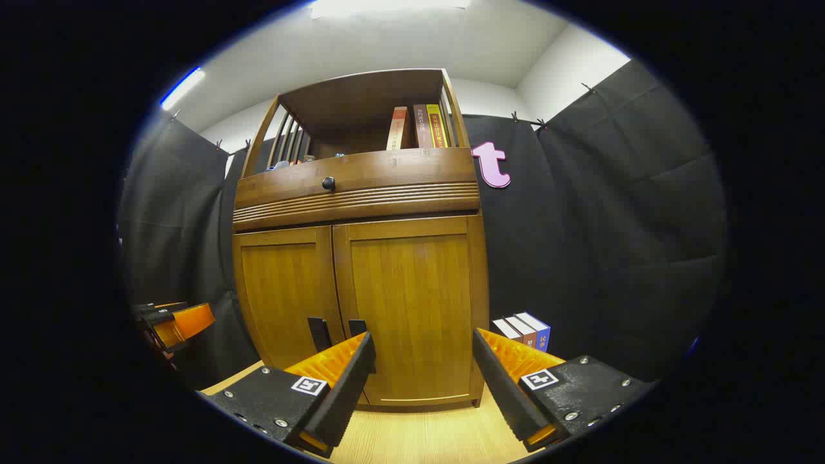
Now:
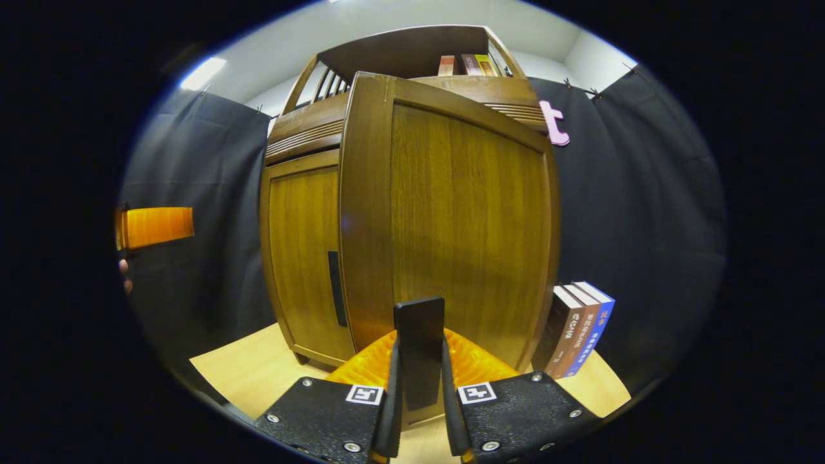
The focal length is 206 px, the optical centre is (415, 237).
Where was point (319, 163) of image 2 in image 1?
[286, 240]
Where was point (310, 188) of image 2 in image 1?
[281, 261]
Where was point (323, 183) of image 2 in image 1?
[292, 258]
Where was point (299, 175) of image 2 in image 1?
[269, 248]
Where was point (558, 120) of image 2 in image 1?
[500, 160]
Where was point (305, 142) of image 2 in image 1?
[271, 215]
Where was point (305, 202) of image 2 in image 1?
[278, 272]
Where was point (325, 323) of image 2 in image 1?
hidden
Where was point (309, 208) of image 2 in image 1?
[281, 278]
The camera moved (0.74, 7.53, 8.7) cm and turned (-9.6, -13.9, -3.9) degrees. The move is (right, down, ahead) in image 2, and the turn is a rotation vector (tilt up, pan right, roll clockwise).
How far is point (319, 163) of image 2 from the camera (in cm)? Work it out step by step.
Match in image 1: (286, 240)
Lens distortion: too large to triangulate
Depth ≈ 31.8 cm
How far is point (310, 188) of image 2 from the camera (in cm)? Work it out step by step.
Match in image 1: (281, 261)
Lens distortion: too large to triangulate
Depth ≈ 33.5 cm
